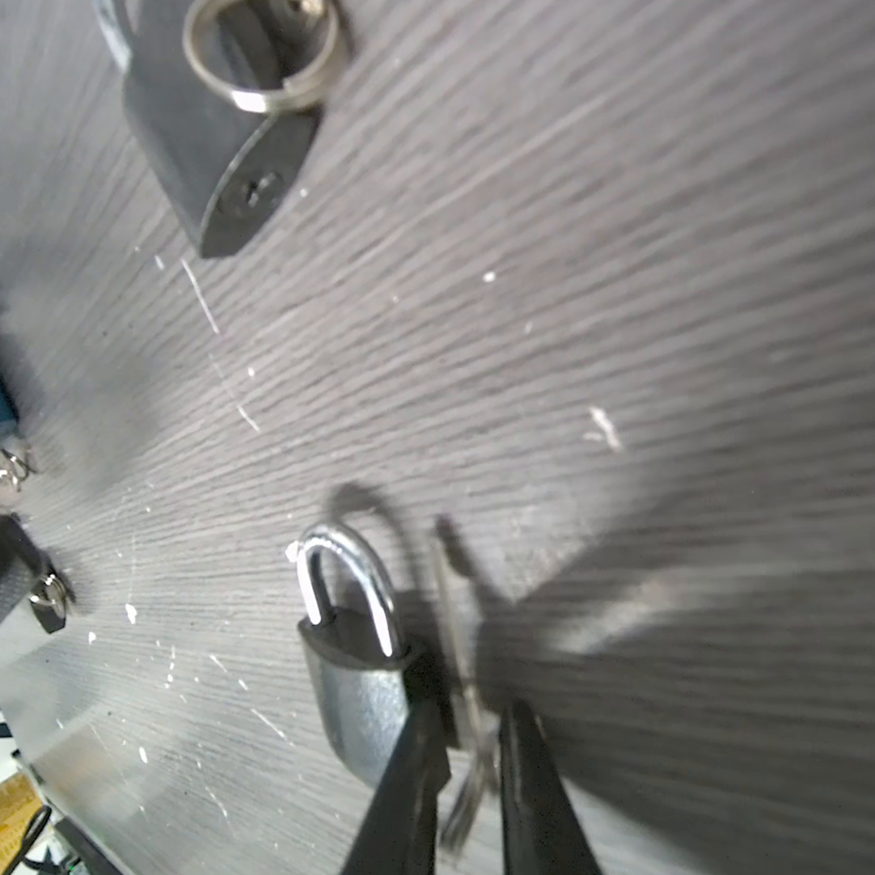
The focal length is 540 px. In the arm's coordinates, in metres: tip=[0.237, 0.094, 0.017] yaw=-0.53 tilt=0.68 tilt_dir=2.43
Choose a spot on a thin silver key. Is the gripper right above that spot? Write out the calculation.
Thin silver key: pixel (471, 709)
Where the gripper would land: (488, 704)
Error right in the image ≈ -0.004 m
Error up in the image ≈ -0.003 m
Image right, in the arm's axes = (cos(yaw), sin(yaw)) = (cos(-0.53), sin(-0.53)) = (0.863, -0.506)
Image up, in the arm's axes = (-sin(yaw), cos(yaw)) = (0.506, 0.863)
Move = error right × image right + error up × image up = -0.004 × (0.863, -0.506) + (-0.003) × (0.506, 0.863) = (-0.005, -0.001) m
Goal = tip + move = (0.237, 0.094) + (-0.005, -0.001) = (0.232, 0.093) m
Length of the move = √((-0.005)² + (-0.001)²) = 0.005 m
Lined up (within 0.02 m)? 0.005 < 0.02, so yes
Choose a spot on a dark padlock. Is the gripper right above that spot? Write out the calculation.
Dark padlock: pixel (358, 705)
Where the gripper would land: (488, 704)
Error right in the image ≈ -0.020 m
Error up in the image ≈ -0.003 m
Image right, in the arm's axes = (cos(yaw), sin(yaw)) = (cos(-0.53), sin(-0.53)) = (0.863, -0.506)
Image up, in the arm's axes = (-sin(yaw), cos(yaw)) = (0.506, 0.863)
Move = error right × image right + error up × image up = -0.020 × (0.863, -0.506) + (-0.003) × (0.506, 0.863) = (-0.019, 0.008) m
Goal = tip + move = (0.237, 0.094) + (-0.019, 0.008) = (0.218, 0.102) m
Length of the move = √((-0.019)² + 0.008²) = 0.021 m
Lined up (within 0.02 m)? 0.021 ≥ 0.02, so no
